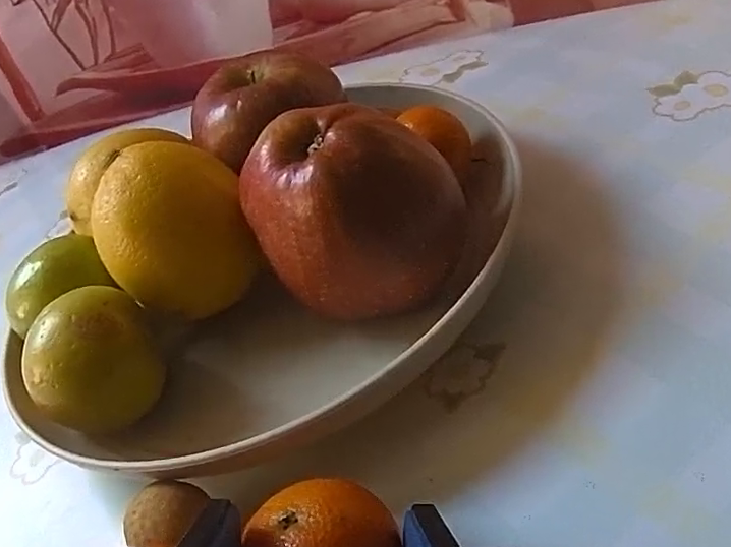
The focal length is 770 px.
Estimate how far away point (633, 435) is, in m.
0.182
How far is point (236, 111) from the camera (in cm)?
27.3
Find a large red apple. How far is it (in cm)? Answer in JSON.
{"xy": [352, 209], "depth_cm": 20.8}
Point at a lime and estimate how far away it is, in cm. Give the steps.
Position in the image: (94, 357)
Edges: (57, 297), (124, 430)
Apparent size = √((124 - 57)² + (430 - 297)²) = 149 px
Actual size ≈ 4.8 cm
Distance = focal length × actual size / apparent size = 770 × 4.8 / 149 = 24.8 cm
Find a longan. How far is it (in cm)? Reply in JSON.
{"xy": [165, 514], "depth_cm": 17.8}
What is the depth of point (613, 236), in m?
0.235
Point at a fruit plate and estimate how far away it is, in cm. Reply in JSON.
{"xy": [487, 246], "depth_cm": 22.7}
